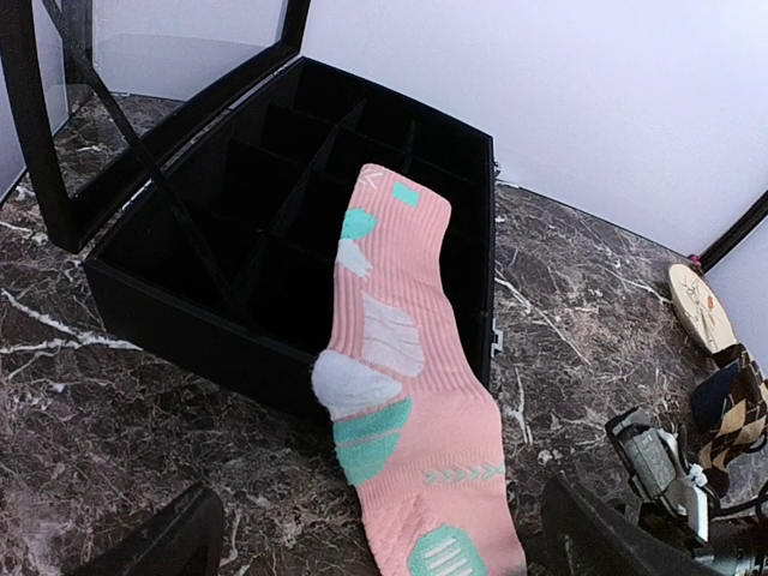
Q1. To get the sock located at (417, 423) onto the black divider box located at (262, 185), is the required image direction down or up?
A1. up

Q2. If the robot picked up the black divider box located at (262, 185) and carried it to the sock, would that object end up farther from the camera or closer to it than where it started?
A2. closer

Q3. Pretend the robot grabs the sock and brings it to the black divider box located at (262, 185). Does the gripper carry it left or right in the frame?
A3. left

